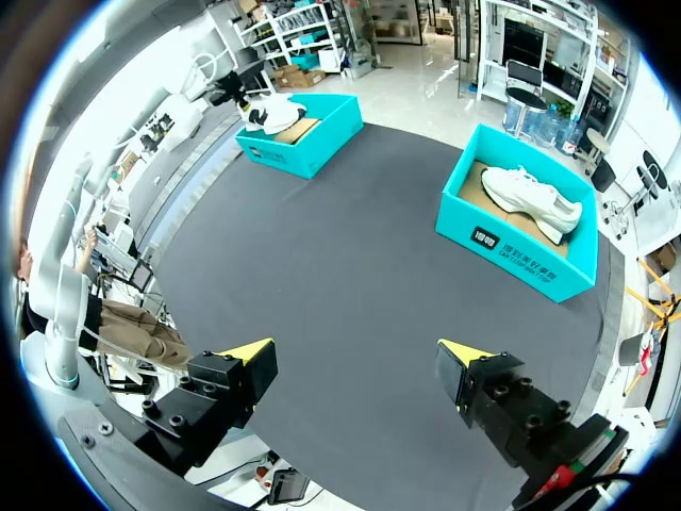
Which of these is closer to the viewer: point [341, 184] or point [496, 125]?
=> point [341, 184]
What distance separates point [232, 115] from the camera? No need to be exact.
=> 113 cm
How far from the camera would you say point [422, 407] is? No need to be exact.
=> 36 cm
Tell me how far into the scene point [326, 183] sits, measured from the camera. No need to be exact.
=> 62 cm
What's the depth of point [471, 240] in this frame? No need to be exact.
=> 43 cm
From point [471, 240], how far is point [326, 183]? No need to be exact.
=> 43 cm
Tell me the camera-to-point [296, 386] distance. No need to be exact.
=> 43 cm
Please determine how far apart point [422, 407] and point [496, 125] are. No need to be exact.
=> 250 cm
